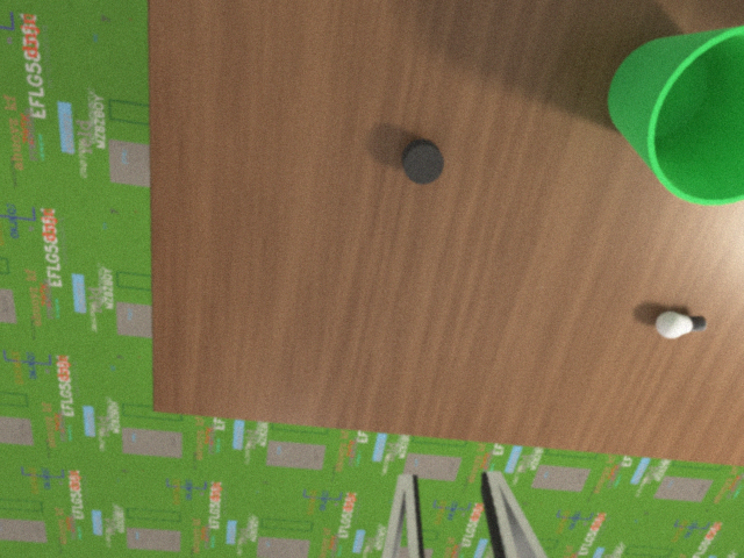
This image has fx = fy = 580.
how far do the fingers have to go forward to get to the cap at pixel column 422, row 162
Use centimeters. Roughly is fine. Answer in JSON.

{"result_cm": 28}

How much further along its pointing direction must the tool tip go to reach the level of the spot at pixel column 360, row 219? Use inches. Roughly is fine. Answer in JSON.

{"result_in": 12}

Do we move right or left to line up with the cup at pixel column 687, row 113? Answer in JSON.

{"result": "right"}

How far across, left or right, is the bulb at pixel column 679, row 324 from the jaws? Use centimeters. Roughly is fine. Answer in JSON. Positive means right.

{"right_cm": 21}

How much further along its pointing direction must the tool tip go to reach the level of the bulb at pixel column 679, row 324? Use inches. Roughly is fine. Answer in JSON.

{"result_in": 11}

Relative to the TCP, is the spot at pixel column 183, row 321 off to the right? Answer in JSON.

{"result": false}

